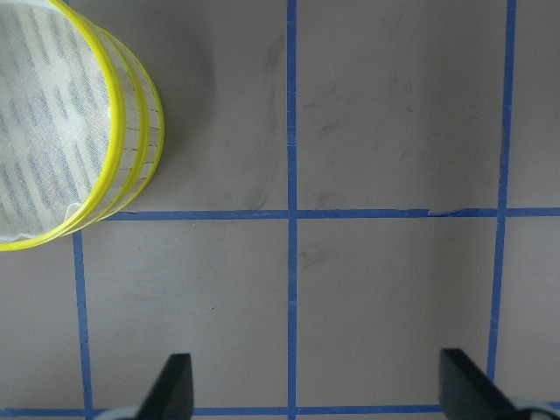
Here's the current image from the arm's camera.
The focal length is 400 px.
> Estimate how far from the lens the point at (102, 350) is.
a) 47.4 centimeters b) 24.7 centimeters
a
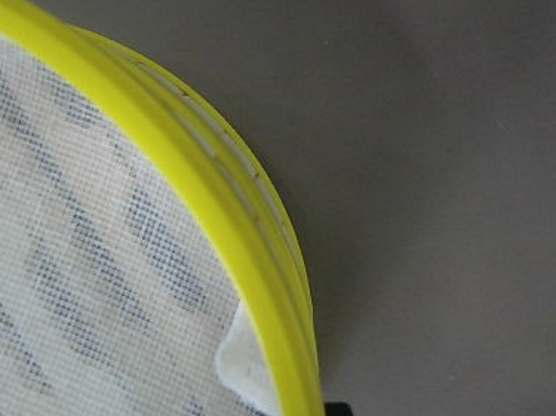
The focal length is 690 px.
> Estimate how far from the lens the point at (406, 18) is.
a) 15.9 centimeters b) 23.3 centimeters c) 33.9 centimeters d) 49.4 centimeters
b
